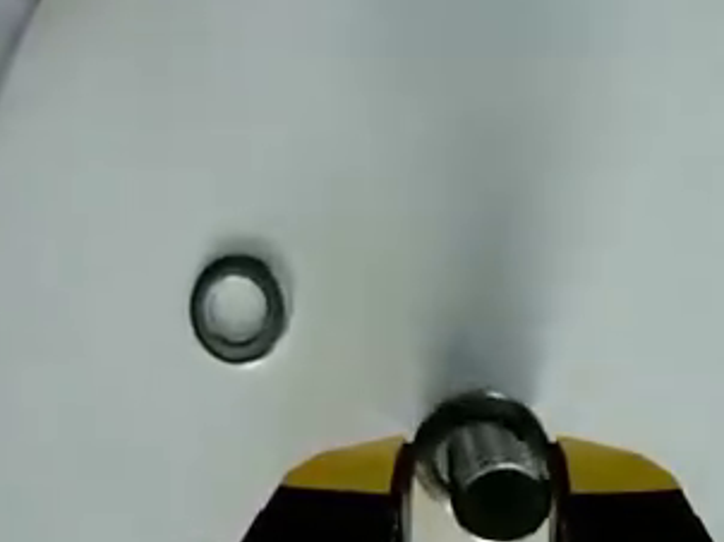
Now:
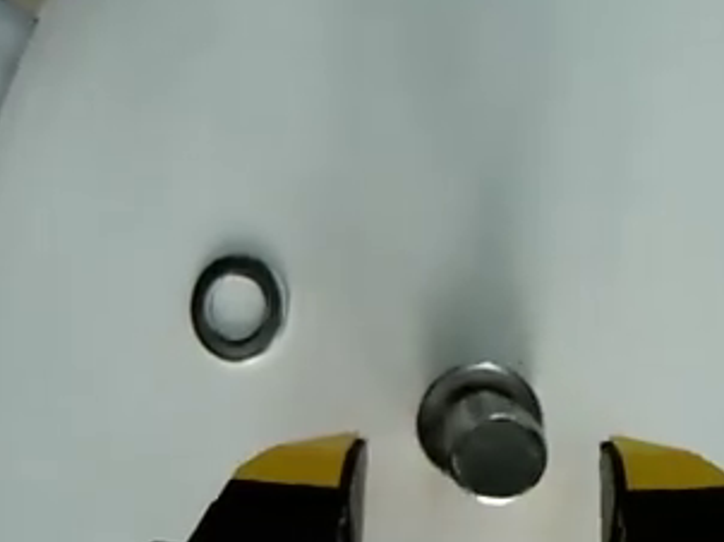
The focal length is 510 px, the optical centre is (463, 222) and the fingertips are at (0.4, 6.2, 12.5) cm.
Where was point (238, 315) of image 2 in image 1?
[238, 317]
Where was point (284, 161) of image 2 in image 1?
[289, 164]
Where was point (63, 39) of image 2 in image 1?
[69, 16]
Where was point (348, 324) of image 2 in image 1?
[348, 336]
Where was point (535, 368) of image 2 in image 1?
[536, 394]
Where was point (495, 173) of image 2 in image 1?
[505, 190]
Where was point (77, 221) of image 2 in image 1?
[75, 211]
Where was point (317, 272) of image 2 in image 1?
[321, 277]
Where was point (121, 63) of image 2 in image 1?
[126, 48]
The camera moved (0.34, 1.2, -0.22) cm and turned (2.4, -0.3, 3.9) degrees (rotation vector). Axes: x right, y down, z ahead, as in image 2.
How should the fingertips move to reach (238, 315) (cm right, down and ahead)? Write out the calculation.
Same point in image 1: (238, 317)
Lens distortion: large, but it mostly cancels out here
Without the rotation = (238, 317) rotated by (-2.4, 0.3, -3.9) degrees = (247, 354)
Parallax in y = 354 − 315 = 39 px
Pixels from centre = 354 − 222 = 132 px
Depth = (focal length × move down − pixels from centre × move ahead) / parallax = (510 × 1.2 − 132 × (-0.22)) / 39 = (612 − (-29.04)) / 39 = 641.04 / 39 = 16.4 cm
Right of the camera ≈ -7.9 cm
Down from the camera ≈ 3.3 cm
From the fingertips = (right, down, depth) − fingertips = (-7.9, 3.3, 16.4) − (0.4, 6.2, 12.5) = (-8.3, -2.9, 3.9) cm
Is that point where the fingertips would close? no
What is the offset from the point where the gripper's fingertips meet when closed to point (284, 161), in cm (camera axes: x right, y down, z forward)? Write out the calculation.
Same point in image 1: (289, 164)
Lens distortion: small
Without the rotation = (289, 164) rotated by (-2.4, 0.3, -3.9) degrees = (290, 197)
Parallax in y = 197 − 161 = 36 px
Pixels from centre = 197 − 222 = -25 px
Depth = (focal length × move down − pixels from centre × move ahead) / parallax = (510 × 1.2 − (-25) × (-0.22)) / 36 = (612 − 5.5) / 36 = 606.5 / 36 = 16.8 cm
Right of the camera ≈ -6.2 cm
Down from the camera ≈ -2.1 cm
From the fingertips = (right, down, depth) − fingertips = (-6.2, -2.1, 16.8) − (0.4, 6.2, 12.5) = (-6.6, -8.3, 4.3) cm
Is that point where the fingertips would close? no
